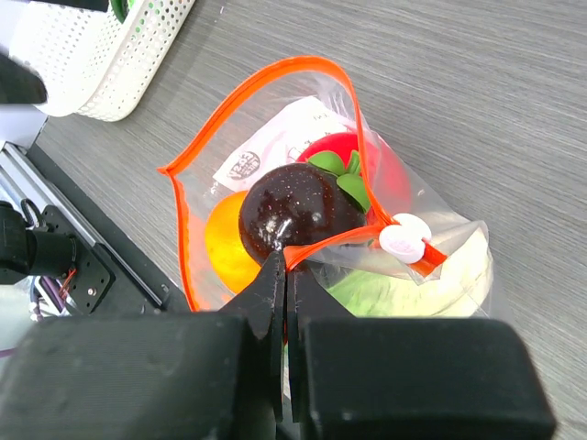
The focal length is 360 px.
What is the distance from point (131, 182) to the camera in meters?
0.506

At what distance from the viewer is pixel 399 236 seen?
4.97 inches

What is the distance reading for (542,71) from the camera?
31.5 cm

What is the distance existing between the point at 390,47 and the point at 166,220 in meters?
0.337

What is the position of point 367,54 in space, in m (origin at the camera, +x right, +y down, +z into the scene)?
(0.079, -0.179, 0.388)

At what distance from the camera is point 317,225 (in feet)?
0.514

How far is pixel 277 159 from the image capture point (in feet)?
0.785

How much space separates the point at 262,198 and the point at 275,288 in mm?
73

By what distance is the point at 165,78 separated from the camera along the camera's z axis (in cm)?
51.3

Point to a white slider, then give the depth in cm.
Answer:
(404, 240), 12.6 cm

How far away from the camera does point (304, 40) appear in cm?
42.5

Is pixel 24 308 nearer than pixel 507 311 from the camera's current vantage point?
No

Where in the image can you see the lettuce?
[394,287]

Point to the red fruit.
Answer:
(385,164)

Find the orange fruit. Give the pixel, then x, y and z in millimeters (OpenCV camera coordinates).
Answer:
(222, 246), at (-44, 16, 216)

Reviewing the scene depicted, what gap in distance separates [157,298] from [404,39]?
42.2 centimetres

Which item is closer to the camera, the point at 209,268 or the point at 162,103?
the point at 209,268

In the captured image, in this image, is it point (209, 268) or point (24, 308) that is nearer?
point (209, 268)

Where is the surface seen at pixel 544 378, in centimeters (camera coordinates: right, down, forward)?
(19.5, 12.4, 27.7)

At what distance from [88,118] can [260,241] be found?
21.44 inches

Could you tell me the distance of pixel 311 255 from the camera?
0.466 feet
